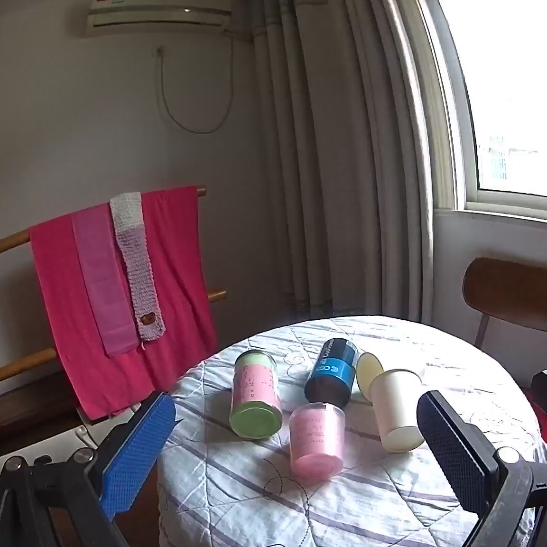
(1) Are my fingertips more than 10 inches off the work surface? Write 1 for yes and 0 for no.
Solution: 0
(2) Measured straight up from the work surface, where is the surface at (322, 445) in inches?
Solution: 2.0
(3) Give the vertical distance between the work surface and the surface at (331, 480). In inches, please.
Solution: 0.0
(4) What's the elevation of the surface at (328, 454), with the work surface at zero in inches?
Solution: 1.8
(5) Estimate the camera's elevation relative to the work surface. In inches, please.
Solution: 10.9
